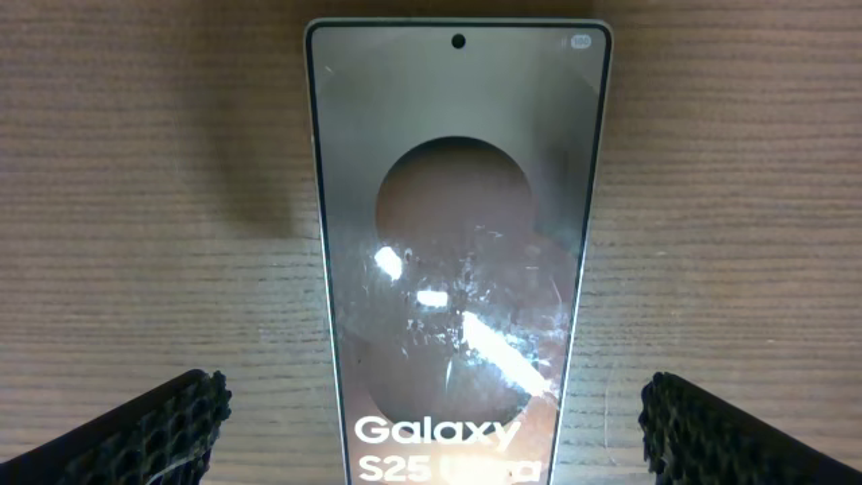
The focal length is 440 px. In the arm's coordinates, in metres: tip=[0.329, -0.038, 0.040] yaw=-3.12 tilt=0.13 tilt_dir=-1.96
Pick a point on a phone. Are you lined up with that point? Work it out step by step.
Phone: pixel (459, 101)
Going straight down, the gripper lands at: (424, 305)
Offset right in the picture ≈ 0.009 m
Offset up in the picture ≈ 0.061 m
Picture right, in the arm's axes = (cos(yaw), sin(yaw)) = (cos(-3.12), sin(-3.12)) = (-1.000, -0.022)
Picture up, in the arm's axes = (-sin(yaw), cos(yaw)) = (0.022, -1.000)
Move = offset right × picture right + offset up × picture up = 0.009 × (-1.000, -0.022) + 0.061 × (0.022, -1.000) = (-0.008, -0.061) m
Goal = tip + move = (0.329, -0.038) + (-0.008, -0.061) = (0.321, -0.099) m
Length of the move = √((-0.008)² + (-0.061)²) = 0.062 m
Lined up (within 0.02 m)? 0.062 ≥ 0.02, so no
